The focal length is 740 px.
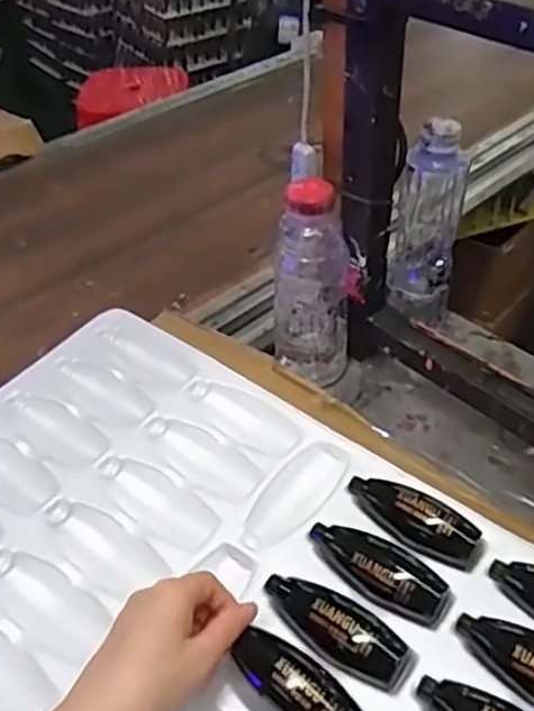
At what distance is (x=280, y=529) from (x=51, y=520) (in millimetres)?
172

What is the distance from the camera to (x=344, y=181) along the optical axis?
1.979 feet

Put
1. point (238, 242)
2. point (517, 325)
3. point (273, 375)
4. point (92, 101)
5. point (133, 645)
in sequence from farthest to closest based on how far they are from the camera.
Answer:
point (92, 101), point (517, 325), point (238, 242), point (273, 375), point (133, 645)

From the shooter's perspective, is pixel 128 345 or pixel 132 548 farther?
pixel 128 345

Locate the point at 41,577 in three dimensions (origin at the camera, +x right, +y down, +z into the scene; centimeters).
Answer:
(-15.8, 15.5, 55.1)

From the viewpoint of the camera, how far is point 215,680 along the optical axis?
0.488 meters

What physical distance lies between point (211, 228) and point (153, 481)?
0.499 metres

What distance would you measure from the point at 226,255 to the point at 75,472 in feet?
1.531

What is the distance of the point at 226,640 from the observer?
0.462 m

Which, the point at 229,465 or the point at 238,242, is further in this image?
the point at 238,242

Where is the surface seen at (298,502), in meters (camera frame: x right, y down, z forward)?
(0.024, 0.111, 0.577)

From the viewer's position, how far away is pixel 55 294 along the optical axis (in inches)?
36.14

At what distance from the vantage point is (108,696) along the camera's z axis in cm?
40.7

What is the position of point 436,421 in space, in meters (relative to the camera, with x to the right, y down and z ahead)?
(0.151, 0.059, 0.664)

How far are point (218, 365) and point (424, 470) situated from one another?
204 mm

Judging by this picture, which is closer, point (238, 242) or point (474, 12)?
point (474, 12)

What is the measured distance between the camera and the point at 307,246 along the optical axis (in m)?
0.614

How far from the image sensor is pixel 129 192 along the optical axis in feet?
3.446

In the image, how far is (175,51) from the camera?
93.59 inches

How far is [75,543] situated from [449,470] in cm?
29.7

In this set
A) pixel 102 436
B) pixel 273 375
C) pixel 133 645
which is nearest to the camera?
pixel 133 645

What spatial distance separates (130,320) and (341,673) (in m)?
0.381

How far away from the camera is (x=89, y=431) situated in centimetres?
63.5
